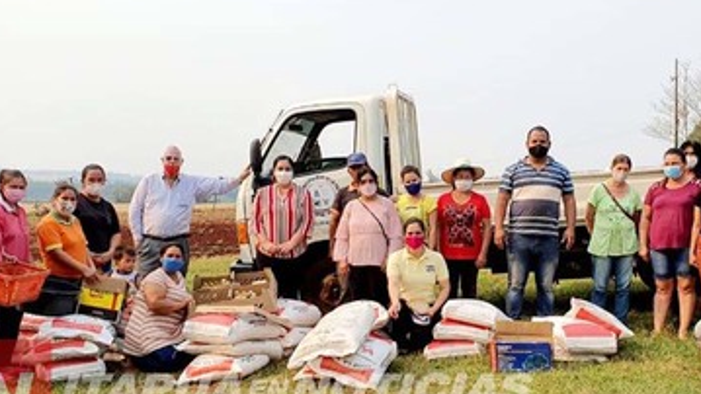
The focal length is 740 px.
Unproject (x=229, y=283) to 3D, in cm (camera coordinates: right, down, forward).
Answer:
(-91, 66, 581)

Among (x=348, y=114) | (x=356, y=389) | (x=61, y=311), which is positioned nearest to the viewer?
(x=356, y=389)

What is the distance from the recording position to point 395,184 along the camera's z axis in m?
7.25

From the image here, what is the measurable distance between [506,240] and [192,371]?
2.75 meters

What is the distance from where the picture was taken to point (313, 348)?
4.89 meters

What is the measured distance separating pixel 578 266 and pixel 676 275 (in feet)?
4.28

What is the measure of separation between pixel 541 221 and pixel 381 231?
129 centimetres

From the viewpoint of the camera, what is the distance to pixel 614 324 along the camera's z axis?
208 inches

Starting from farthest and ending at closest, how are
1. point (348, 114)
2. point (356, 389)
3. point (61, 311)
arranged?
point (348, 114)
point (61, 311)
point (356, 389)

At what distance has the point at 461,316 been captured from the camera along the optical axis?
5.53 metres

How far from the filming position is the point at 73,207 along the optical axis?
6.01 meters

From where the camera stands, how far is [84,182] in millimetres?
6503

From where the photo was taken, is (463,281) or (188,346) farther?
(463,281)

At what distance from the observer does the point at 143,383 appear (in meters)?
5.16

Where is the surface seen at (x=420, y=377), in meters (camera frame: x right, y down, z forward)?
(0.48, 1.22, 5.02)

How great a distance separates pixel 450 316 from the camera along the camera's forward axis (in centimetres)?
557

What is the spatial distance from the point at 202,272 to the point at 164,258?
911cm

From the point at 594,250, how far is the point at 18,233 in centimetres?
440

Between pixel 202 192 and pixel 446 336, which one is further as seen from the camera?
pixel 202 192

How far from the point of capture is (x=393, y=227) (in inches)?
237

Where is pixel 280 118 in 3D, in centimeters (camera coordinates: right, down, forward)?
(-68, -78, 737)

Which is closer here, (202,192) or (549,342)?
(549,342)

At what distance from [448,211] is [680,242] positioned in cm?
188
